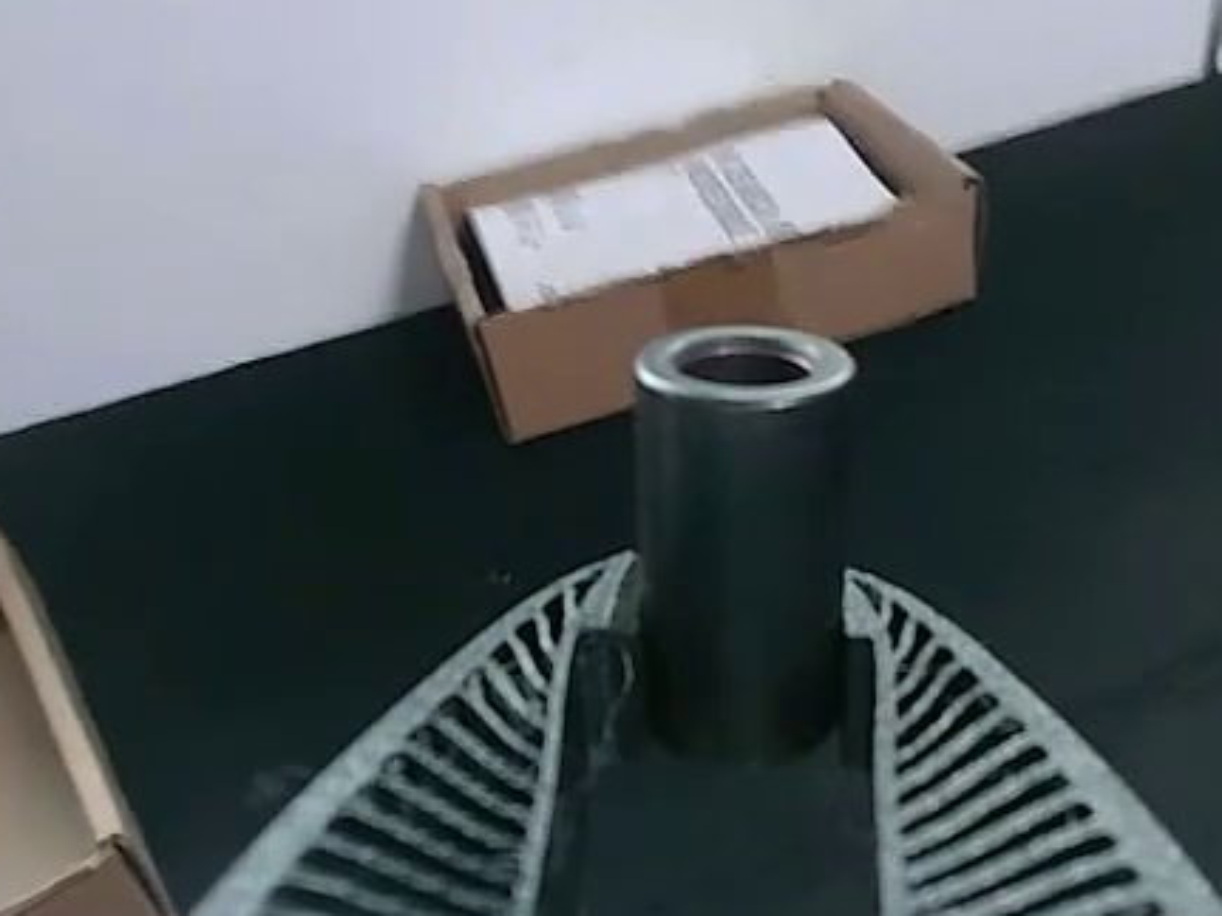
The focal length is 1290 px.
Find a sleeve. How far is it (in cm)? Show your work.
Location: (738, 548)
Edge pixels: (635, 538), (842, 549)
Apparent size = sqrt((842 - 635)**2 + (549 - 538)**2) = 207 px
Real size ~ 2.0 cm
Depth = focal length * real size / apparent size = 1290 * 2.0 / 207 = 12.5 cm
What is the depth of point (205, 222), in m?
0.478
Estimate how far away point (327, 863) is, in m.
0.092
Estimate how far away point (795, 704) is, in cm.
12.3
